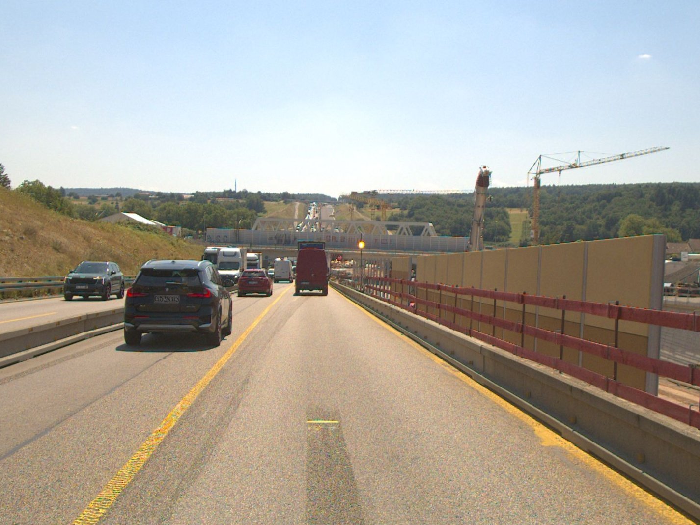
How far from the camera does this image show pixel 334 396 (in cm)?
962

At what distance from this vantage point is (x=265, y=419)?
26.0 ft

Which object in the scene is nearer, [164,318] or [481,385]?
[481,385]

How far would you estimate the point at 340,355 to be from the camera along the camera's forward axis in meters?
14.2

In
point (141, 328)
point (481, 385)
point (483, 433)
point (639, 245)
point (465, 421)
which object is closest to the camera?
point (483, 433)

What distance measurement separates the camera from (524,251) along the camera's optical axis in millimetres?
32303

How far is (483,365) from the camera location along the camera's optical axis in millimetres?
11521

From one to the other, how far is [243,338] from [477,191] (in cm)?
5279

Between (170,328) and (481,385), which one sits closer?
(481,385)

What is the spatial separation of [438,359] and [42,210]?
67289mm

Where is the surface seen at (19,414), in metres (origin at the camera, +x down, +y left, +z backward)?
(1.48, 3.37, -8.00)

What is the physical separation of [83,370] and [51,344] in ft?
9.07

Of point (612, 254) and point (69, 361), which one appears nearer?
point (69, 361)

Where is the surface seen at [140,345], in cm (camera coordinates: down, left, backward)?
(154, 411, -1544)

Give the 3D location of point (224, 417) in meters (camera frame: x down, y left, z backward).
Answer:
(1.51, 1.28, -8.06)

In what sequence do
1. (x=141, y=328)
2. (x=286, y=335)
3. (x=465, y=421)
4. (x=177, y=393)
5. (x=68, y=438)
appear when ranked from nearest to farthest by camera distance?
(x=68, y=438) → (x=465, y=421) → (x=177, y=393) → (x=141, y=328) → (x=286, y=335)

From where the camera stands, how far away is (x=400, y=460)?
6481 mm

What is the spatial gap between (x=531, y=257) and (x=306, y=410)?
2398 centimetres

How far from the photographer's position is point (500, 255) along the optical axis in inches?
1433

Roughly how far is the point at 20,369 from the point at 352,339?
7.74 meters

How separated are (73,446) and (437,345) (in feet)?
30.1

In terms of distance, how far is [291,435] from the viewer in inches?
288

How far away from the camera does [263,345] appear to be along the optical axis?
51.4ft
